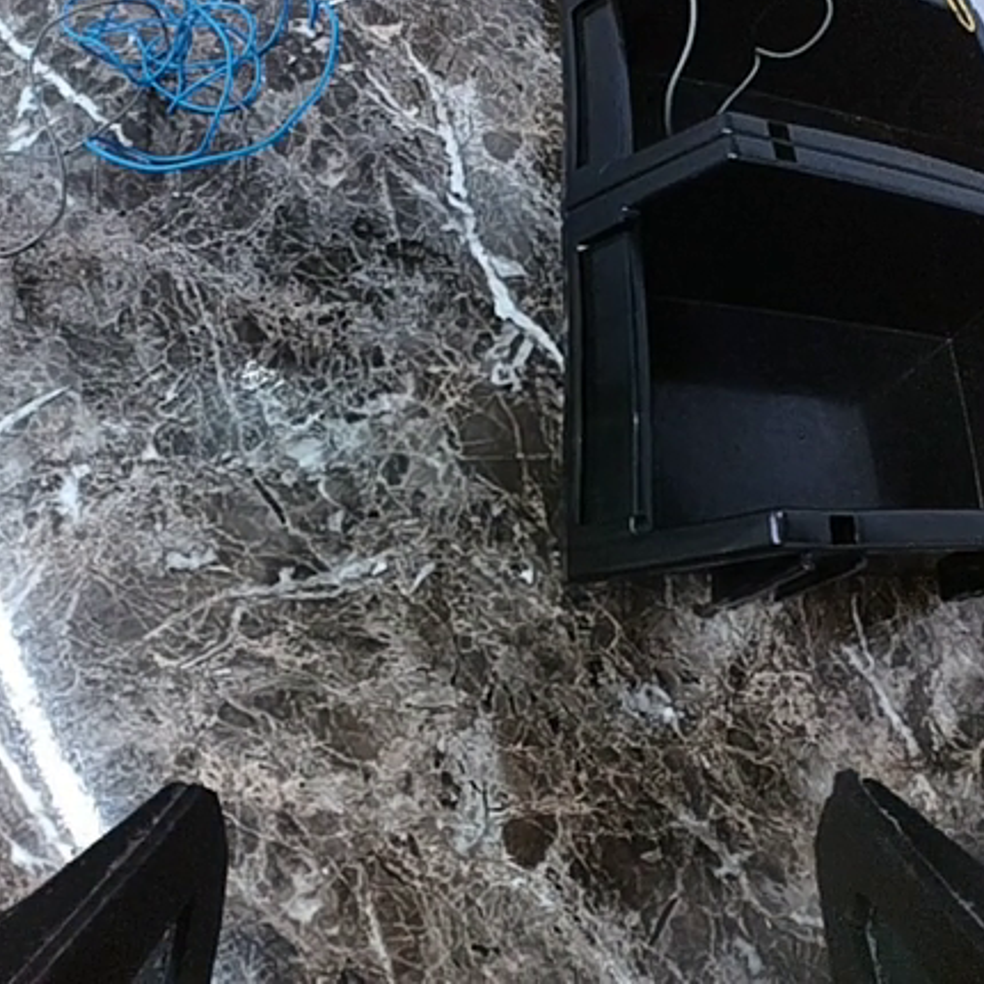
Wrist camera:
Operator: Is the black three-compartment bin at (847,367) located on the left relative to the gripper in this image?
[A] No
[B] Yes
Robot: A
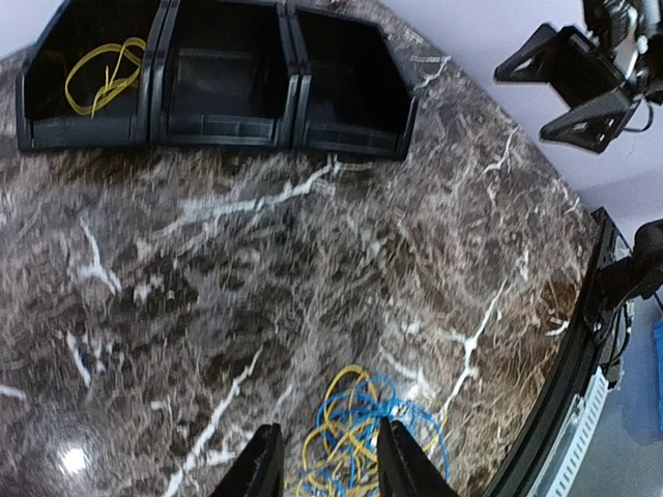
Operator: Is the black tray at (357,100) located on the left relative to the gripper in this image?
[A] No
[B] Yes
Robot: A
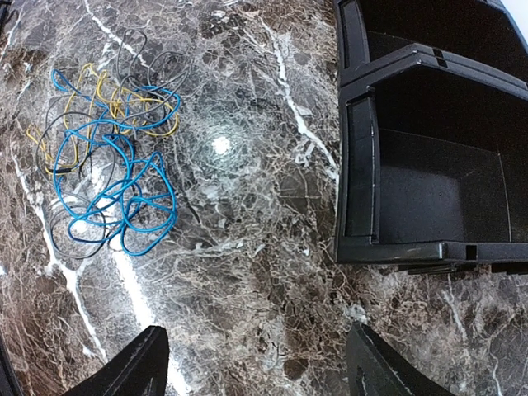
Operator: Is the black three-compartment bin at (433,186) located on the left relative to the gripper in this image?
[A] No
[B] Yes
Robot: A
